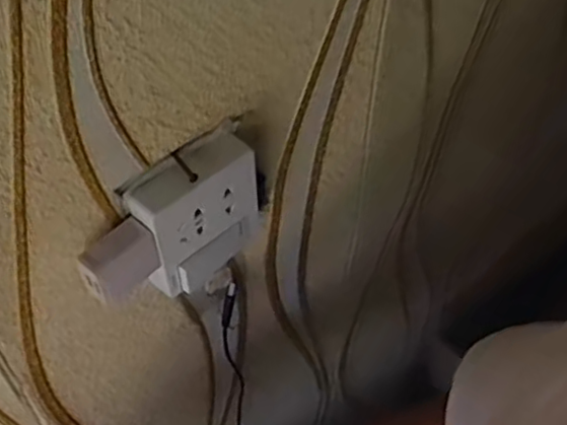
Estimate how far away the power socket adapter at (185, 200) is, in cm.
47.3
